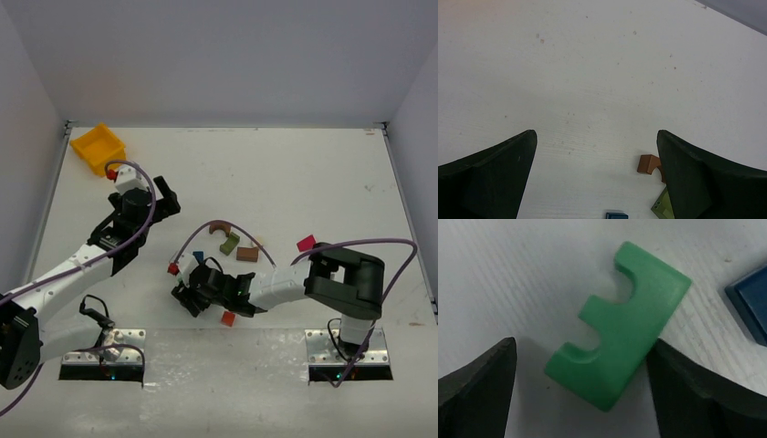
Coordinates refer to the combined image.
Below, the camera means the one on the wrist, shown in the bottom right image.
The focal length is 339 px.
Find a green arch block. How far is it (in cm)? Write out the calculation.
Position in the image: (618, 322)
Endpoints: (575, 393), (659, 259)
Apparent span = sqrt((659 - 575)^2 + (393 - 259)^2) = 158 px
Actual span ≈ 6.4 cm
Distance = focal length * actual span / apparent span = 339 * 6.4 / 158 = 13.7 cm
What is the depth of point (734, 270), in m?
0.150
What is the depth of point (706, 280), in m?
0.150
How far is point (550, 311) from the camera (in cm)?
15.5
